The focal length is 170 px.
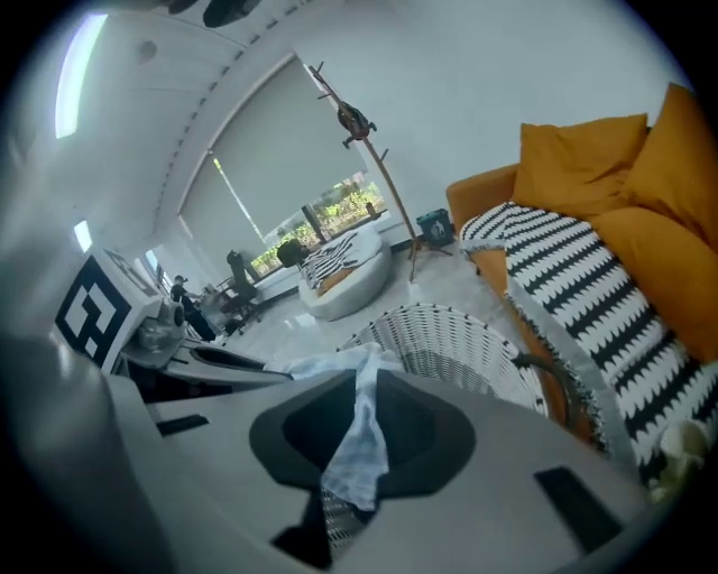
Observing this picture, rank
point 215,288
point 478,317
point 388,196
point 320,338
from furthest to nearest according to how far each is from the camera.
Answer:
point 215,288 → point 388,196 → point 320,338 → point 478,317

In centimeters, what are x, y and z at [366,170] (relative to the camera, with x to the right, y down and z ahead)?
(4.5, -113.2, 147.9)

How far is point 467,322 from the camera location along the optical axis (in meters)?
0.256

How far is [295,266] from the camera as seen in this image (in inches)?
80.65

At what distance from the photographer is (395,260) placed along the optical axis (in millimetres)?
1540

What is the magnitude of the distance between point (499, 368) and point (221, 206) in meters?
2.938

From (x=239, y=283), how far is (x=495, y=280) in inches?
110.74

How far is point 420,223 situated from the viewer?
1.292 m

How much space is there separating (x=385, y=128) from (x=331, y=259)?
1.196m

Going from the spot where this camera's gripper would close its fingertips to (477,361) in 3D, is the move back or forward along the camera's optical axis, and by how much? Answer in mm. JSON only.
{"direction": "forward", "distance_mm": 151}

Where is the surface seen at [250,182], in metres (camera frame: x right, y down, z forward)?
(-1.332, -1.257, 1.645)

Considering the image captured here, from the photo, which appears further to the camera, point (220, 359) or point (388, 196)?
point (388, 196)

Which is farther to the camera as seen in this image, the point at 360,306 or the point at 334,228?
the point at 334,228

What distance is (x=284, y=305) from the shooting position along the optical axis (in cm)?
208.7

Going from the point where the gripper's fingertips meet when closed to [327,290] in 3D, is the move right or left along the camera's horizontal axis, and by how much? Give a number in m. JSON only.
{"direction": "left", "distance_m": 0.256}

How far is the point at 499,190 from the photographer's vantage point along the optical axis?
1.775ft

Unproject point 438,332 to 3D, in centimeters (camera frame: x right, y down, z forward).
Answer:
(16.3, 9.8, 34.0)

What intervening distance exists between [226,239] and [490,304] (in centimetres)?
303.0

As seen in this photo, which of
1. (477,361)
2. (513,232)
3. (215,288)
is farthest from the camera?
(215,288)

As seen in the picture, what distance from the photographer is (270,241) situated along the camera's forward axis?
6.858 feet

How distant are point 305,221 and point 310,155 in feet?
2.430

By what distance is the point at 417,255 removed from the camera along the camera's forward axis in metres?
1.418

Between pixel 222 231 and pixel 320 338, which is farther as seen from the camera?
pixel 222 231

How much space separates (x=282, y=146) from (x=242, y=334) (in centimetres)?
241.6

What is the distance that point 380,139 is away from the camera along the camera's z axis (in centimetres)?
113.8

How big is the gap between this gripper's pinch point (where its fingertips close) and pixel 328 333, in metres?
1.082

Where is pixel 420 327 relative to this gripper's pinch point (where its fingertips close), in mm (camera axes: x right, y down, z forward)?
(140, 41, 264)
